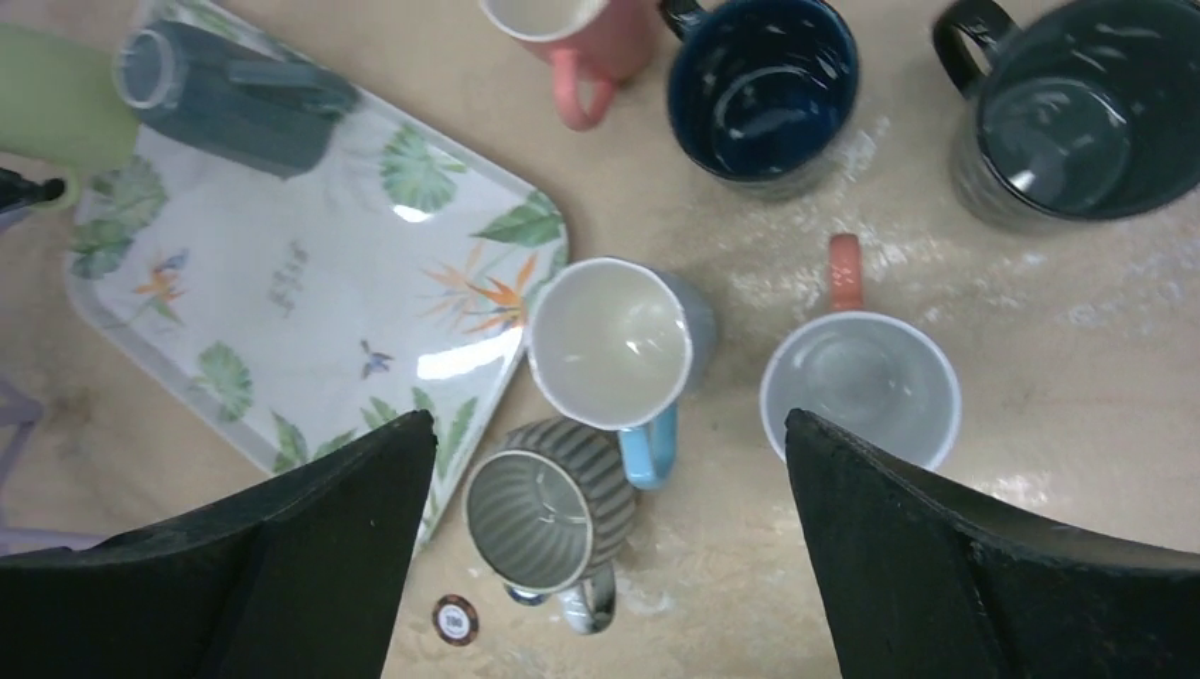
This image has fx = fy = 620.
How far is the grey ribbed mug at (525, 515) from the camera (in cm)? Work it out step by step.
True size ≈ 9.9 cm
Opposite edges: (466, 504), (626, 535)
Size in the image = sqrt((626 - 466)^2 + (535 - 504)^2) = 163 px
Distance = focal length * true size / size in the image = 620 * 9.9 / 163 = 37.7 cm
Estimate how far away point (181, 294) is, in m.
0.532
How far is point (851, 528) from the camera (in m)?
0.109
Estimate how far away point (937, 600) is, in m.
0.080
